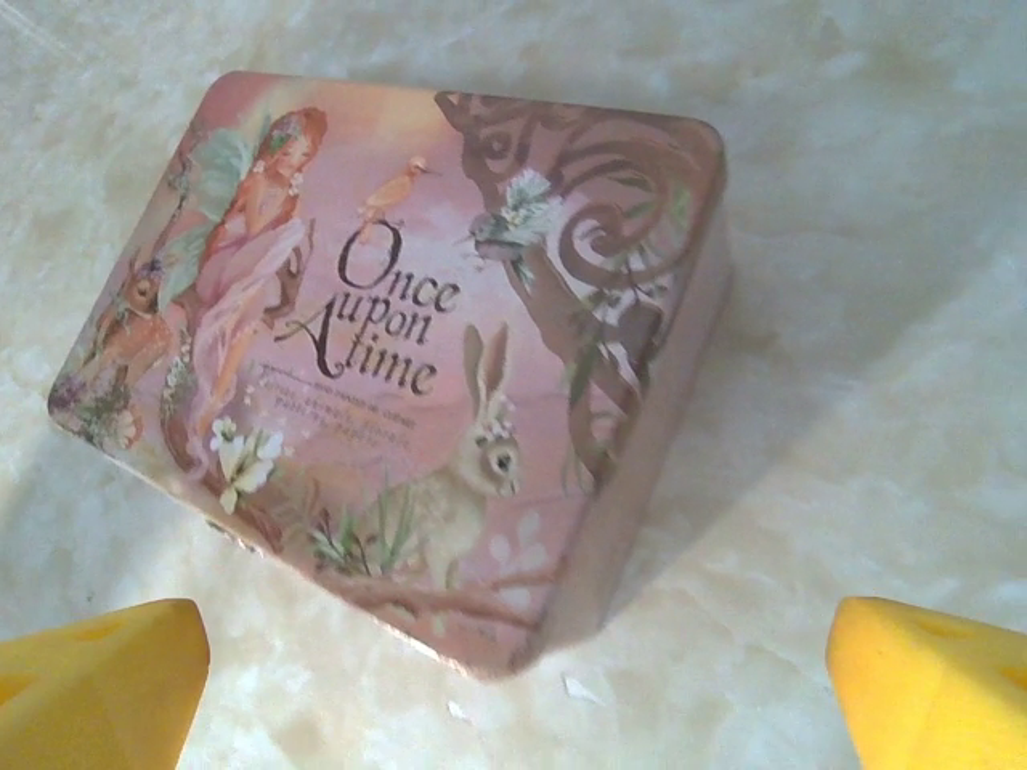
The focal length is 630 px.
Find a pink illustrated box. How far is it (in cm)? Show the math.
Location: (397, 328)
Endpoints: (294, 569), (528, 101)
Apparent size = √((528 − 294)² + (569 − 101)²) = 523 px
Physical size ≈ 17.6 cm
Distance = focal length × physical size / apparent size = 630 × 17.6 / 523 = 21.2 cm
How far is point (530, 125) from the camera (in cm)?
21.6
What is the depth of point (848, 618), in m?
0.090
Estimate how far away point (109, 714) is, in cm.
7.3
